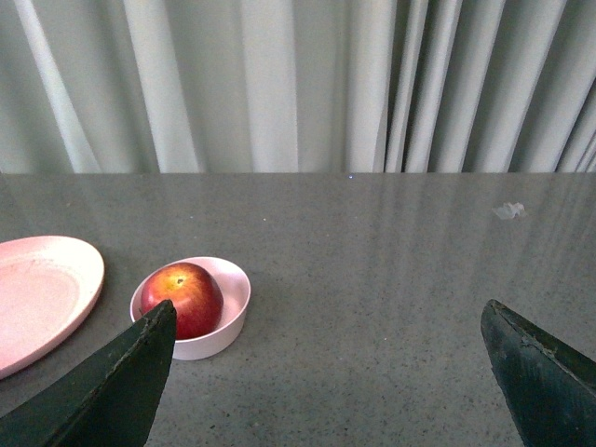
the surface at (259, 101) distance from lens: 65.7 centimeters
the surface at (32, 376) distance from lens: 34.8 centimeters
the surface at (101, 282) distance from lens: 43.7 centimeters
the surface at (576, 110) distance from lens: 62.8 centimeters
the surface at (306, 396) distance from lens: 33.2 centimeters
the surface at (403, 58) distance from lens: 59.5 centimeters
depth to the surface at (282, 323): 40.3 centimeters
